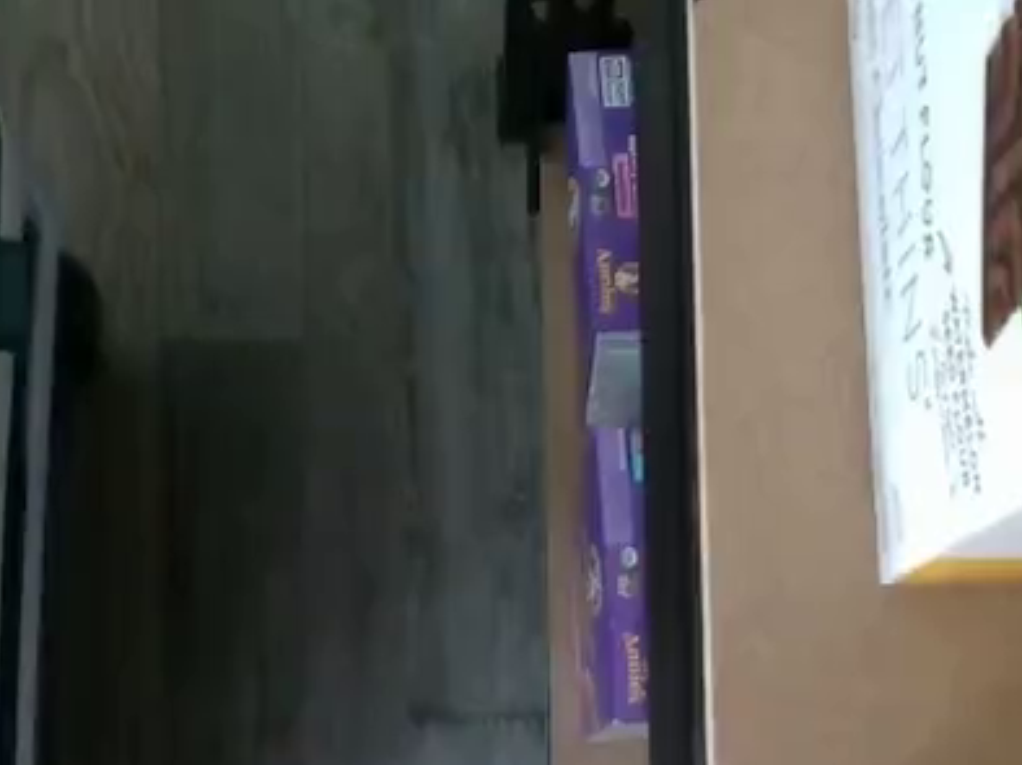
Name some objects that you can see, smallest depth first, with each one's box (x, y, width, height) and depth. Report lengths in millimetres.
purple box: [581, 428, 67, 308]; 713 mm
purple box: [568, 52, 73, 373]; 745 mm

